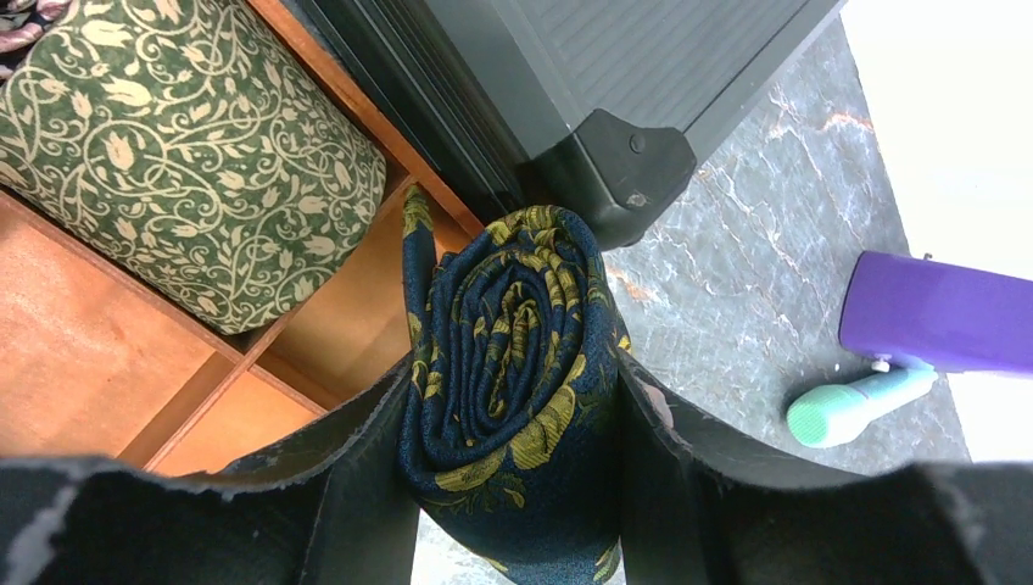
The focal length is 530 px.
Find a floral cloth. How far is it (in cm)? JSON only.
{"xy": [180, 146], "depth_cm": 12.0}
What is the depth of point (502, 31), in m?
0.14
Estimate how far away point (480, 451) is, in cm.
10.1
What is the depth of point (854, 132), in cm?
41.8
